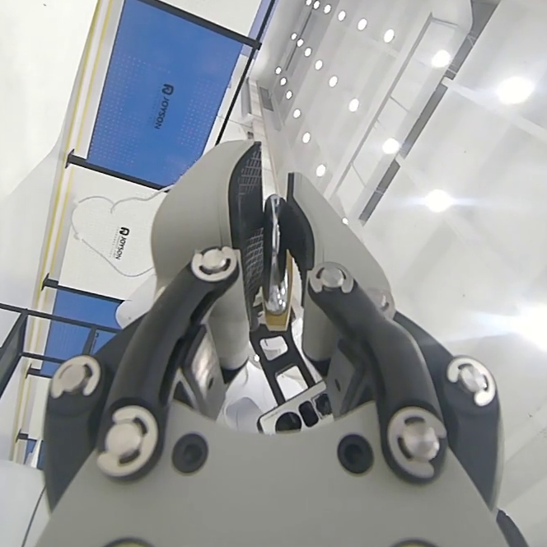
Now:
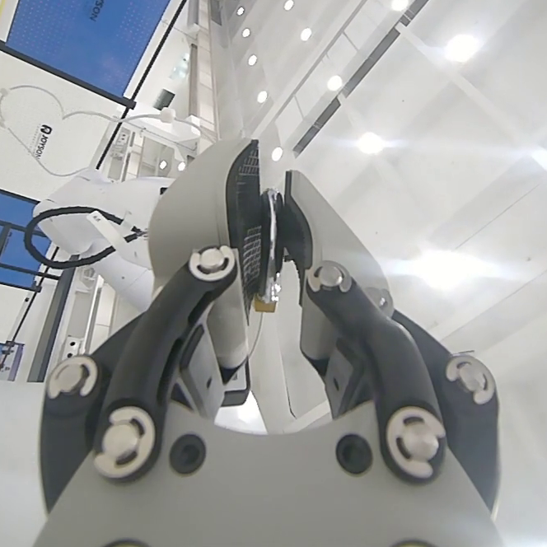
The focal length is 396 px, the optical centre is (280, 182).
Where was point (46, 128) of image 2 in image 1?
[124, 230]
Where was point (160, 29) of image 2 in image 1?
[217, 123]
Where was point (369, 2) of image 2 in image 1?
[410, 64]
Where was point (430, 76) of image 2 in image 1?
[488, 123]
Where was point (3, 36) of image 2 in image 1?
[84, 154]
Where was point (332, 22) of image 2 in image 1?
[377, 90]
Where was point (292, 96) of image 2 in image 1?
[349, 166]
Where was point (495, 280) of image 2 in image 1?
out of view
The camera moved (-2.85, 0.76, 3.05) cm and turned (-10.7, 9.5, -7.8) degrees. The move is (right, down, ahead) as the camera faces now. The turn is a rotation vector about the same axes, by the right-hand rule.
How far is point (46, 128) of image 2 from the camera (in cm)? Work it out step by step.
In image 1: (124, 230)
Lens distortion: small
With the camera's turn undone = (124, 230) rotated by (10.7, -9.5, 7.8) degrees = (42, 129)
Parallax in x = 42 - 46 = -4 px, too small to triangulate
Depth ~ 363.4 cm
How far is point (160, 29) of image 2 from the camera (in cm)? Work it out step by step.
In image 1: (217, 123)
Lens distortion: small
With the camera's turn undone = (217, 123) rotated by (10.7, -9.5, 7.8) degrees = (157, 26)
Parallax in x = 157 - 160 = -3 px, too small to triangulate
Depth ~ 314.2 cm
